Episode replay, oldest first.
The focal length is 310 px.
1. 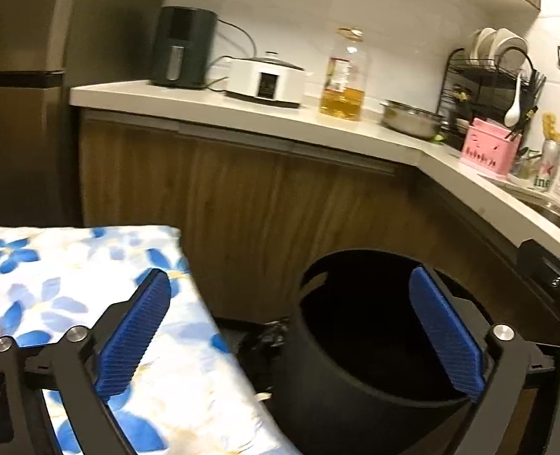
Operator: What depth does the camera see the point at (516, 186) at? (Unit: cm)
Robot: Approx. 63.5 centimetres
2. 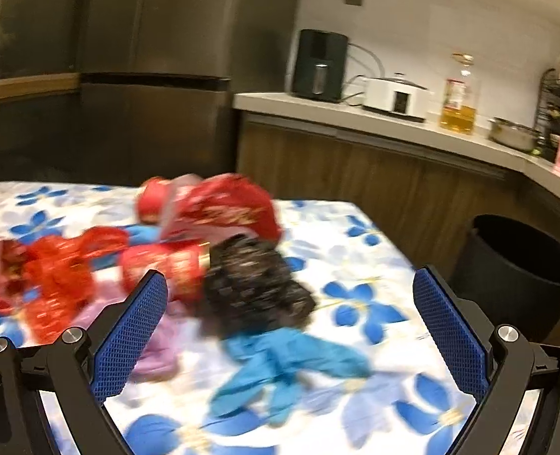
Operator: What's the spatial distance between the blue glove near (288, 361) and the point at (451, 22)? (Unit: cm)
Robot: Approx. 153.3 centimetres
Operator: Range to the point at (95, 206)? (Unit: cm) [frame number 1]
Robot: Approx. 81.0 centimetres
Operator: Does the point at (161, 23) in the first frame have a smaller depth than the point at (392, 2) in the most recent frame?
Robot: Yes
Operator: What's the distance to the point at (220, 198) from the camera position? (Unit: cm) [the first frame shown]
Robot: Approx. 79.6 centimetres
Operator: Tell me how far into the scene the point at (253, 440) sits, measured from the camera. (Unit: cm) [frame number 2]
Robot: Approx. 17.7 centimetres
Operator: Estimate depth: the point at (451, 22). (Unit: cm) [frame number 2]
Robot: Approx. 100.9 centimetres
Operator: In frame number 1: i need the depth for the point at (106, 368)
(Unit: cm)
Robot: Approx. 6.6 centimetres
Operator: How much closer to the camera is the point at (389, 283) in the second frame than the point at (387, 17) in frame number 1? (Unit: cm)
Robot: 63.2 centimetres
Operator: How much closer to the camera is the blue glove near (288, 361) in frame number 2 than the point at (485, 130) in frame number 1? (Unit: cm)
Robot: 43.4 centimetres
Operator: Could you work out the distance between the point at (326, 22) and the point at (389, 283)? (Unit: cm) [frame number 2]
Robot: Approx. 132.1 centimetres
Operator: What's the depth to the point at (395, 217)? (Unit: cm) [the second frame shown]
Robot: Approx. 93.8 centimetres
